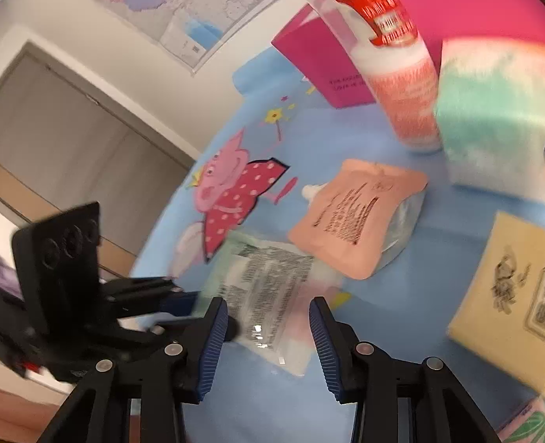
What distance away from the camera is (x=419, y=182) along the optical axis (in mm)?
112

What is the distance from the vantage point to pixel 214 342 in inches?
3.58

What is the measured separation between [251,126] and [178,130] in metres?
1.029

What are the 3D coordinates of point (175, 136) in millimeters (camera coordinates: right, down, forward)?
(-558, -503, 1268)

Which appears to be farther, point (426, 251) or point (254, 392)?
point (254, 392)

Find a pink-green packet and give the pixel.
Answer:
[530,436]

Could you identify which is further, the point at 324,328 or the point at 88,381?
the point at 324,328

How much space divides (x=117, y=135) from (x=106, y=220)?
1.579 ft

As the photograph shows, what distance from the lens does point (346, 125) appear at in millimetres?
202

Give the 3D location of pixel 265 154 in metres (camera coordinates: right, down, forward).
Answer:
(-0.008, -0.075, 0.266)

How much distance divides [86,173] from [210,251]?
1.267m

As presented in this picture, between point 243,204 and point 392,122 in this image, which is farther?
point 243,204

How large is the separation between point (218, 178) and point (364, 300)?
0.821ft

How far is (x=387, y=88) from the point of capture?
10.0cm

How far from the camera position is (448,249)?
94 mm

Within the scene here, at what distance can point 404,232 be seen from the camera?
0.372ft

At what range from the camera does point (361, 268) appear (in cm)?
11.7

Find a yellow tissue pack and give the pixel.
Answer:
(521, 299)

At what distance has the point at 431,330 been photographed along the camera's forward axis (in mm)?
83
